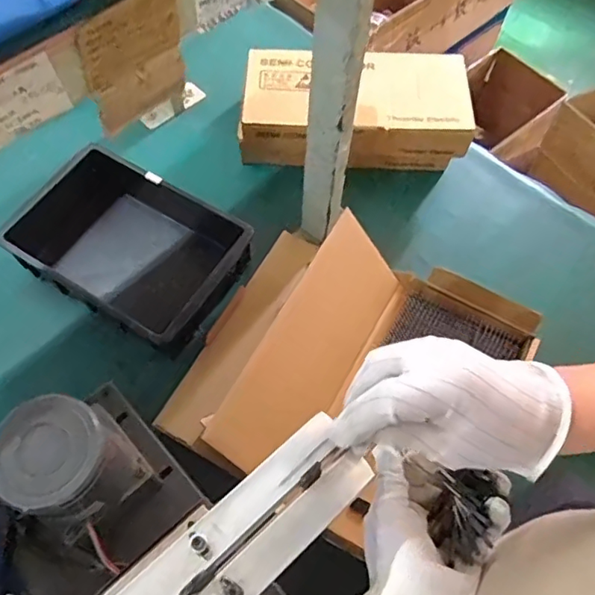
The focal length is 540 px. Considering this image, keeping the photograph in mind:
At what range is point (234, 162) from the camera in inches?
37.63

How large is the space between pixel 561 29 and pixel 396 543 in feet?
8.111

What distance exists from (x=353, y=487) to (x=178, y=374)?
428 mm

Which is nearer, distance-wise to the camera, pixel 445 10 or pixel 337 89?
pixel 337 89

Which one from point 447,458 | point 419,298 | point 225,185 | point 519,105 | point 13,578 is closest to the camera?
point 447,458

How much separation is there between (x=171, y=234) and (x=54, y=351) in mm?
240

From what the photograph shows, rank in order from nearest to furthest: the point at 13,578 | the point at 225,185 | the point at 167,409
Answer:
the point at 13,578, the point at 167,409, the point at 225,185

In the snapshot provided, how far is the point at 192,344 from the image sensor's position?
0.736 metres

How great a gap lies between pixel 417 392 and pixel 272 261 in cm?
44.8

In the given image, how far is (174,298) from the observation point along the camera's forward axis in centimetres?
70.5

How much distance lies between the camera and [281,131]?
77.5 cm

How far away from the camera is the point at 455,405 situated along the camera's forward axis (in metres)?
0.306

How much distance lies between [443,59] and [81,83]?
2.040 ft

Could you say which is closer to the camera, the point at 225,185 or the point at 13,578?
the point at 13,578

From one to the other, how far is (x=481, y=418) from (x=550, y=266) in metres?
0.575

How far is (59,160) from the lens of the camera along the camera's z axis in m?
0.877

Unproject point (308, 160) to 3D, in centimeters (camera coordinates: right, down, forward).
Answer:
(1.4, -17.4, 68.5)

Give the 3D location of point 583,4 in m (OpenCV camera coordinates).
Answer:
(1.188, -1.220, 2.307)

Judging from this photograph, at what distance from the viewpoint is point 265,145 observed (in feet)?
2.661

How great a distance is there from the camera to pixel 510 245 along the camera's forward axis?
819 millimetres

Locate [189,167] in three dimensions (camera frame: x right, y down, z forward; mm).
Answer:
(-189, -226, 933)

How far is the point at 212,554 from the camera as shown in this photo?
32.1 centimetres

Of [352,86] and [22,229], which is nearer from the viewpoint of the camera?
[352,86]
